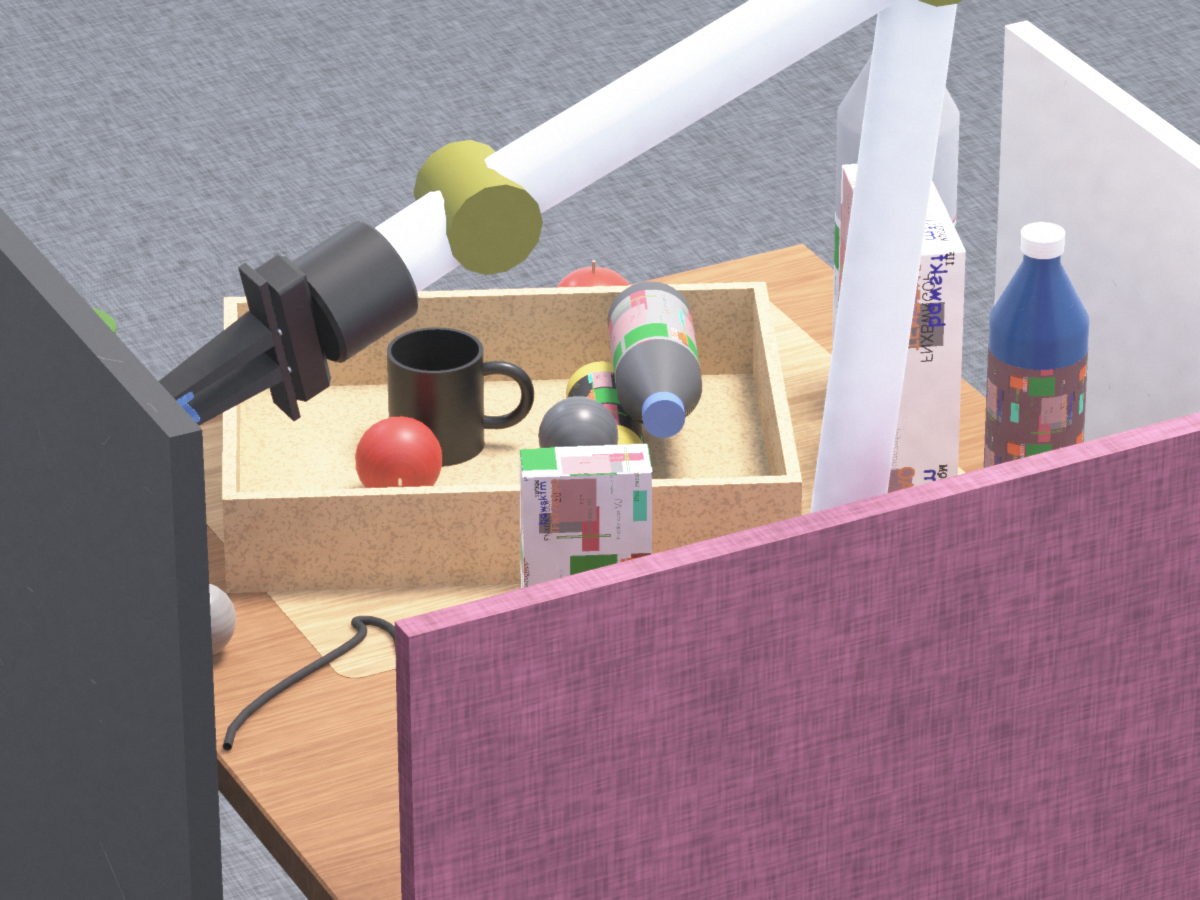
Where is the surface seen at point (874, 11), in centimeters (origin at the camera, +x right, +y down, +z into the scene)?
(16.7, -26.6, 323.9)

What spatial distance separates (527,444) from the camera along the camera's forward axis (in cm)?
388.6

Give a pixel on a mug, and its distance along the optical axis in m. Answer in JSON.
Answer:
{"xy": [449, 388], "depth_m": 3.827}

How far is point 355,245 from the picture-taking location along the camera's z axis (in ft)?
10.586

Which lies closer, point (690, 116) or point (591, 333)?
point (690, 116)

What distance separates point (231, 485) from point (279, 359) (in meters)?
0.474

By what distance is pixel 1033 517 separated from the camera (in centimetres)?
331.3

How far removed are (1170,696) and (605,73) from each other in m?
2.921

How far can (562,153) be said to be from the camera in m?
3.251

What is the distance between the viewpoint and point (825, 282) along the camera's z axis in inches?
162.02

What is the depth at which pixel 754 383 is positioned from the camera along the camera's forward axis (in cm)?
396.6

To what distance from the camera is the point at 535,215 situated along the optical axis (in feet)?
10.698

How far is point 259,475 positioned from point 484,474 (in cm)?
16.2

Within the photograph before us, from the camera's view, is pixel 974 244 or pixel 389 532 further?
pixel 974 244

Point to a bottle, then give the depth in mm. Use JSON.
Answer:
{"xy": [654, 356], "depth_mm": 3791}

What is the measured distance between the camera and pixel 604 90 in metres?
3.259

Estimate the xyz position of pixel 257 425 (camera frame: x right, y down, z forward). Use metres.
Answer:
(-0.251, -0.018, 3.912)

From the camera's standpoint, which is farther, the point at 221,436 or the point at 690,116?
the point at 221,436

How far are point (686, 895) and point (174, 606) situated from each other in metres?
0.443
